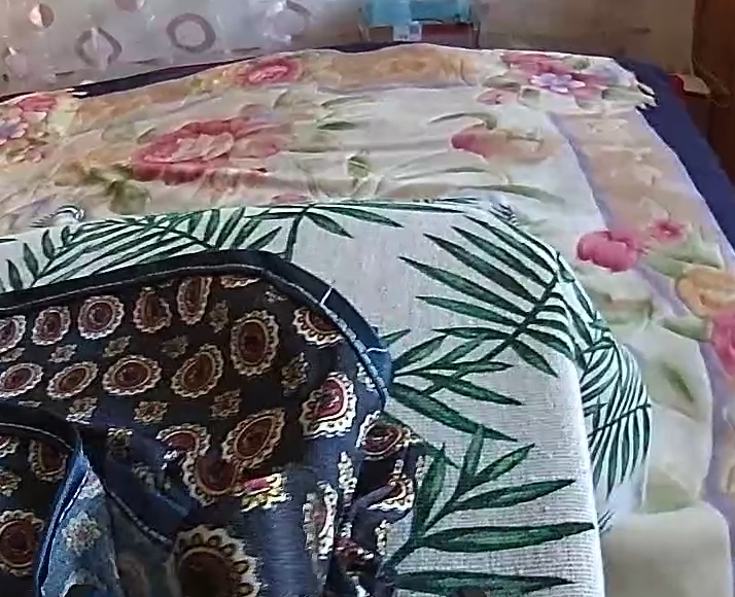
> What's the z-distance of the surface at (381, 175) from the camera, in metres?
Around 0.875 m
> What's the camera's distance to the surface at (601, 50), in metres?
Around 1.745 m
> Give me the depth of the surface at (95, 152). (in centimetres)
Around 104.8 cm
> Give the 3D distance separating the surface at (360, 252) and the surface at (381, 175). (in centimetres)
Around 60.3 cm
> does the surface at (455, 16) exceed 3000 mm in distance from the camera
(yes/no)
No
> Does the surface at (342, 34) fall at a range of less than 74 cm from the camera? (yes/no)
No
